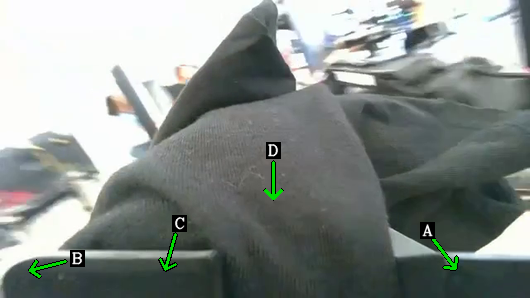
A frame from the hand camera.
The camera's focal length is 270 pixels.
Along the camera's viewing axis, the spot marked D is 0.07 meters out.
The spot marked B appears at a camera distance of 0.04 meters.
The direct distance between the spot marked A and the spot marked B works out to 0.06 meters.
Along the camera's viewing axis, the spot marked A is 0.03 meters out.
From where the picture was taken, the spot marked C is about 0.04 meters away.
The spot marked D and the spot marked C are 0.04 meters apart.
